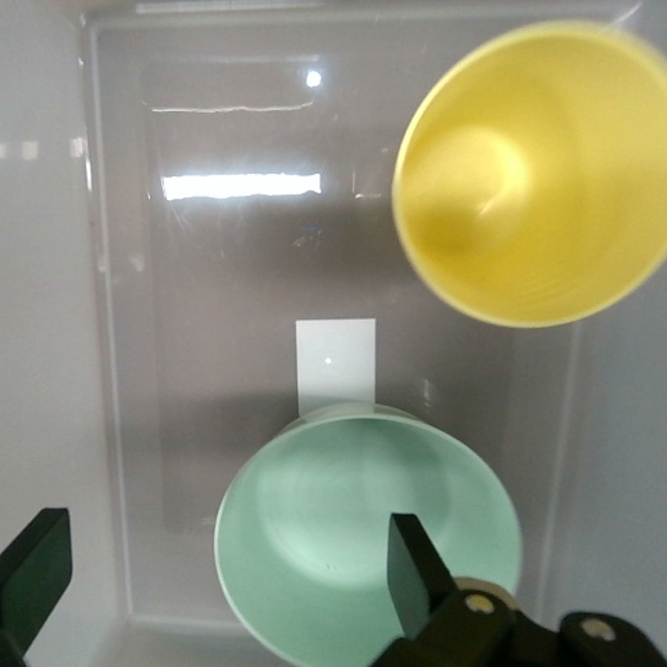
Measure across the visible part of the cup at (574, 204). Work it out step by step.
Real size ~ 7.9 cm
Edge pixels: (455, 67), (642, 281)
Apparent size = sqrt((642 - 455)**2 + (281 - 67)**2) = 284 px
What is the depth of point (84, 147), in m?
0.233
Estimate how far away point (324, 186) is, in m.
0.227
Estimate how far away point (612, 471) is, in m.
0.240
